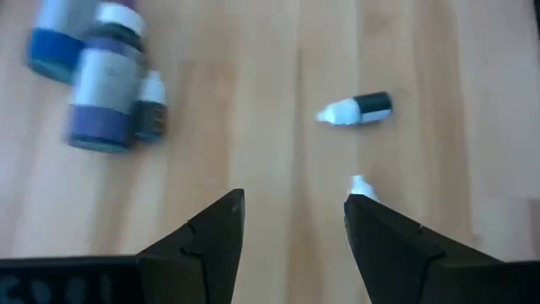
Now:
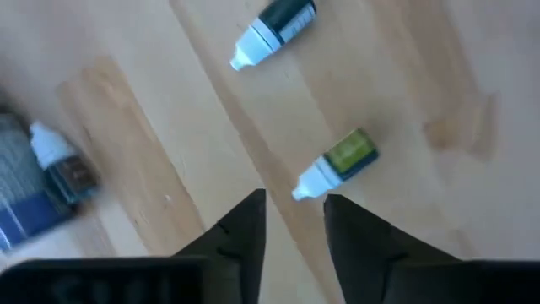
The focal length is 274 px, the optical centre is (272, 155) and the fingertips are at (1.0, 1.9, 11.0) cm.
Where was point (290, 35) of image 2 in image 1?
[368, 119]
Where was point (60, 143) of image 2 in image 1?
[161, 93]
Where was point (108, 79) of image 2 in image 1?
[225, 77]
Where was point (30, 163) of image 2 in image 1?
[132, 90]
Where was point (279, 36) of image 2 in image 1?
[361, 116]
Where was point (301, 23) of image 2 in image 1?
[378, 116]
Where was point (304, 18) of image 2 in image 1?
[381, 114]
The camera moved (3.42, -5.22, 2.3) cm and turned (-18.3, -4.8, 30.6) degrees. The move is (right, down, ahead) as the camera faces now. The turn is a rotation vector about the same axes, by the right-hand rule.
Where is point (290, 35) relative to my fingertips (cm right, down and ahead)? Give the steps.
Same point in image 1: (368, 119)
Lens distortion: small
Corrected for the turn = (368, 119) rotated by (18.3, 4.8, -30.6) degrees = (346, -37)
Disparity in y = -37 - 35 = -72 px
Pixels from centre = -37 - 155 = -192 px
Depth = (focal length × move down - pixels from centre × move ahead) / disparity = (274 × (-5.22) - (-192) × 2.3) / (-72) = (-1430.28 - (-441.6)) / (-72) = -988.68 / (-72) = 13.7 cm
Right of the camera = (x - centre x) × depth / focal length = (290 - 272) × 13.7 / 274 = 0.9 cm
Down from the camera = (y - centre y) × depth / focal length = (35 - 155) × 13.7 / 274 = -6.0 cm
From the fingertips = (right, down, depth) - fingertips = (0.9, -6.0, 13.7) - (1.0, 1.9, 11.0) = (-0.1, -7.9, 2.7) cm
If I closed now, would that point be between the fingertips? no
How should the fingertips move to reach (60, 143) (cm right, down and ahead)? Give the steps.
Same point in image 1: (161, 93)
Lens distortion: small
Corrected for the turn = (161, 93) rotated by (18.3, 4.8, -30.6) degrees = (137, 66)
Disparity in x = 137 - 60 = 77 px
Pixels from centre = 137 - 272 = -135 px
Depth = (focal length × move right - pixels from centre × move ahead) / disparity = (274 × 3.42 - (-135) × 2.3) / 77 = (937.08 - (-310.5)) / 77 = 1247.58 / 77 = 16.2 cm
Right of the camera ≈ -12.7 cm
Down from the camera ≈ -0.7 cm
From the fingertips = (right, down, depth) - fingertips = (-12.7, -0.7, 16.2) - (1.0, 1.9, 11.0) = (-13.7, -2.6, 5.2) cm
If I closed now, would that point be between the fingertips? no
